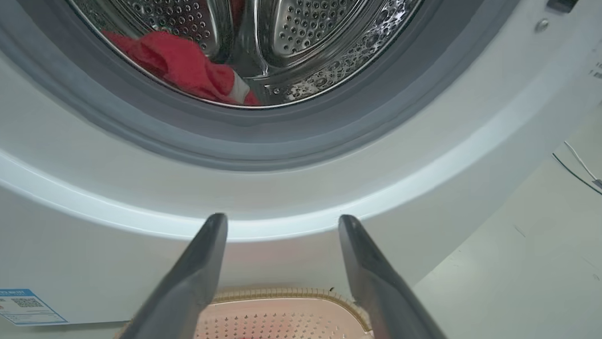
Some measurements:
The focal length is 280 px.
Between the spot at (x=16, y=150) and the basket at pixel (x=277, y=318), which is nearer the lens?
The spot at (x=16, y=150)

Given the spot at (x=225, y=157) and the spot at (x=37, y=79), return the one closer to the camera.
The spot at (x=37, y=79)

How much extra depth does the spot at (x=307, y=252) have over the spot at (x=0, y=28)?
16.9 cm

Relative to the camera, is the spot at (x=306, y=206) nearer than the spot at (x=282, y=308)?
Yes

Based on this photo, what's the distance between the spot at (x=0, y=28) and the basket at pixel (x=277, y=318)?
35.0 cm

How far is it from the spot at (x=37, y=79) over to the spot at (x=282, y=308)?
30.4 cm

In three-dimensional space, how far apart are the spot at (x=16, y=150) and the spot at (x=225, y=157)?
13.9 cm

